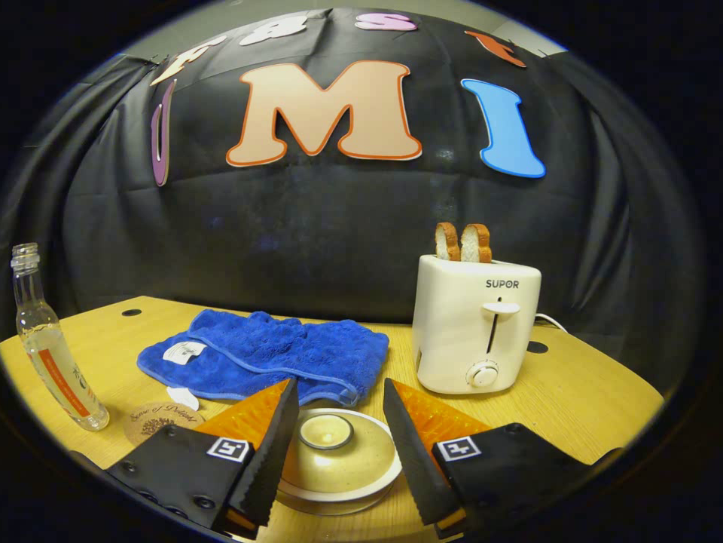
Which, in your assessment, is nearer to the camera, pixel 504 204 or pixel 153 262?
pixel 504 204

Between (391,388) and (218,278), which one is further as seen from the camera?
(218,278)

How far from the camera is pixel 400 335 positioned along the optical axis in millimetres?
435

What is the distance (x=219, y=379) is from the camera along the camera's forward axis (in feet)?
0.725

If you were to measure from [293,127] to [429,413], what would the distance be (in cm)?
50.4

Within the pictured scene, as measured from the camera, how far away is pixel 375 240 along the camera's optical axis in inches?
17.17

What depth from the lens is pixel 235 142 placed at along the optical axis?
37.9 centimetres

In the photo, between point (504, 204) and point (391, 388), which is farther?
point (504, 204)

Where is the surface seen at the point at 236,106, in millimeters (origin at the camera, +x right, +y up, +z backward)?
(-262, 414, -353)

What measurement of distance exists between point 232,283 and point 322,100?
1.574 feet

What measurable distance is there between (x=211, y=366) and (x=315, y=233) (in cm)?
31.1

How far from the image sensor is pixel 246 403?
3.89 inches

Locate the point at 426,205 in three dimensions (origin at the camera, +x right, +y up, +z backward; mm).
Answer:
(121, 137, -416)

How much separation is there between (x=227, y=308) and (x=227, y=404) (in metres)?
0.360

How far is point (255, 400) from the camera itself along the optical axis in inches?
4.12

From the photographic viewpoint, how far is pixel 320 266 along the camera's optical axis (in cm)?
45.6

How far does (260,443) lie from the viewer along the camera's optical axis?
0.064 meters
